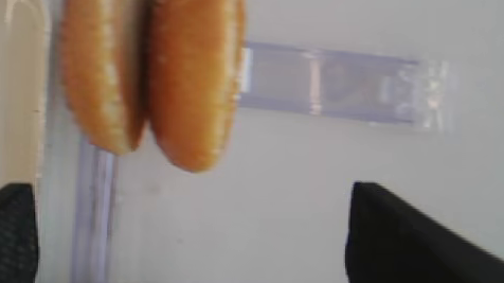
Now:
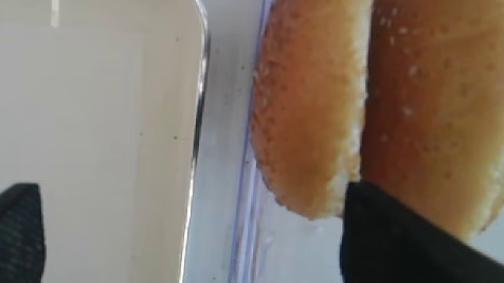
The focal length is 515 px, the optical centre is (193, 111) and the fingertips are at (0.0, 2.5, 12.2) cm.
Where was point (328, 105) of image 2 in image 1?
[88, 48]
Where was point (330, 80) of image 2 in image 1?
[87, 28]
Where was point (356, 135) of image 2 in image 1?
[110, 70]
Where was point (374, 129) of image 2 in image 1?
[148, 77]
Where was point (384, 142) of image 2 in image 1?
[153, 85]
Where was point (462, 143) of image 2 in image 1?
[191, 78]
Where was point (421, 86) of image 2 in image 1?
[168, 39]
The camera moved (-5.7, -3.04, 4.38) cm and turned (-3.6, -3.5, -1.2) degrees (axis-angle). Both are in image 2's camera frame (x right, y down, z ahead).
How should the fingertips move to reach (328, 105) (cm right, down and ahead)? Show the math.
Match in image 1: (88, 48)
Lens distortion: small
Without the rotation = (88, 48) rotated by (3.6, 3.5, 1.2) degrees = (121, 14)
Disparity in x = 121 - 328 = -207 px
Pixels from centre = 121 - 193 = -72 px
Depth = (focal length * move right - pixels from centre * move ahead) / disparity = (515 * (-5.7) - (-72) * 4.38) / (-207) = (-2935.5 - (-315.36)) / (-207) = -2620.14 / (-207) = 12.7 cm
Right of the camera = (x - centre x) * depth / focal length = (328 - 193) * 12.7 / 515 = 3.3 cm
Down from the camera = (y - centre y) * depth / focal length = (105 - 111) * 12.7 / 515 = -0.1 cm
Offset = (right, down, depth) - fingertips = (3.3, -0.1, 12.7) - (0.0, 2.5, 12.2) = (3.3, -2.6, 0.5) cm
Is that point where the fingertips would close? no
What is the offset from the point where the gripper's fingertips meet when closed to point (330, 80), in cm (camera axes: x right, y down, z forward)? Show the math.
Match in image 1: (87, 28)
Lens distortion: small
Without the rotation = (87, 28) rotated by (3.6, 3.5, 1.2) degrees = (120, -6)
Disparity in x = 120 - 330 = -210 px
Pixels from centre = 120 - 193 = -73 px
Depth = (focal length * move right - pixels from centre * move ahead) / disparity = (515 * (-5.7) - (-73) * 4.38) / (-210) = (-2935.5 - (-319.74)) / (-210) = -2615.76 / (-210) = 12.5 cm
Right of the camera = (x - centre x) * depth / focal length = (330 - 193) * 12.5 / 515 = 3.3 cm
Down from the camera = (y - centre y) * depth / focal length = (80 - 111) * 12.5 / 515 = -0.8 cm
Offset = (right, down, depth) - fingertips = (3.3, -0.8, 12.5) - (0.0, 2.5, 12.2) = (3.3, -3.3, 0.3) cm
Is that point where the fingertips would close? no
